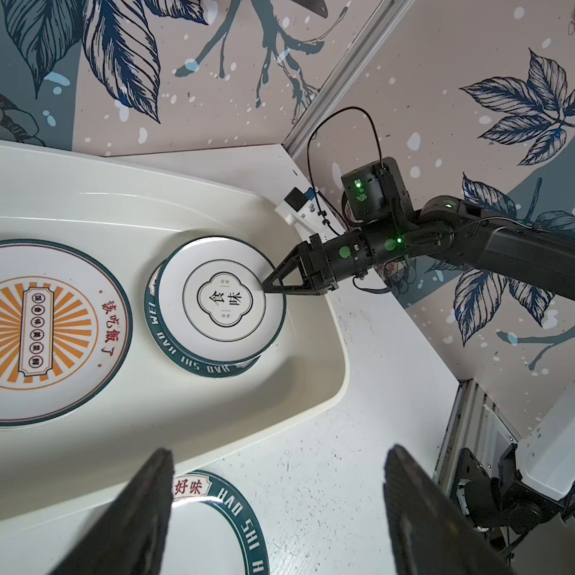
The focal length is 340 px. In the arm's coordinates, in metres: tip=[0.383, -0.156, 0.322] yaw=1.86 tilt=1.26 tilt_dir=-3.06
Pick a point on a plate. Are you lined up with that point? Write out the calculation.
Plate: pixel (13, 335)
Going straight down, the gripper lands at: (83, 553)
Offset right in the image: about -0.117 m
Offset up in the image: about 0.146 m
Image right, in the arm's axes = (cos(yaw), sin(yaw)) = (cos(1.86), sin(1.86)) = (-0.285, 0.958)
Image up, in the arm's axes = (-sin(yaw), cos(yaw)) = (-0.958, -0.285)
Move = offset right * image right + offset up * image up = -0.117 * (-0.285, 0.958) + 0.146 * (-0.958, -0.285) = (-0.107, -0.154) m
Target = tip + move = (0.383, -0.156) + (-0.107, -0.154) = (0.276, -0.310) m
Distance to move = sqrt((-0.107)^2 + (-0.154)^2) = 0.188 m
Lined up (within 0.02 m)? 0.188 >= 0.02, so no
